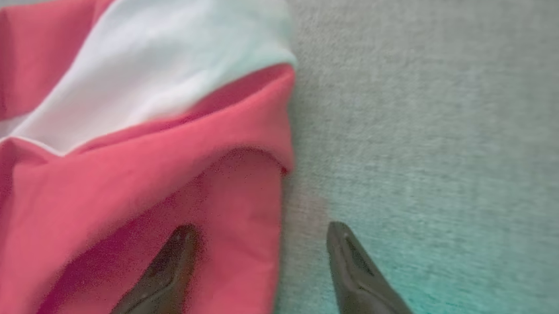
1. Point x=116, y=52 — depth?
8.6 centimeters
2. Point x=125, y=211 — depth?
7.7 centimeters
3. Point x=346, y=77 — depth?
13.0 centimeters
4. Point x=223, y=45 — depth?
9.0 centimeters
